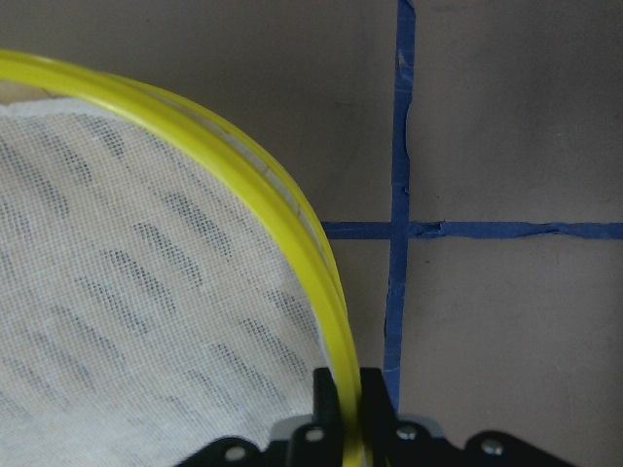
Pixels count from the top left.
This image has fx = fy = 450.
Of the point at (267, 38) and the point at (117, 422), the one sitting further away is the point at (267, 38).
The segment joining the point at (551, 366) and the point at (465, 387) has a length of 55mm.
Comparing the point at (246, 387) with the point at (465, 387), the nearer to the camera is the point at (246, 387).
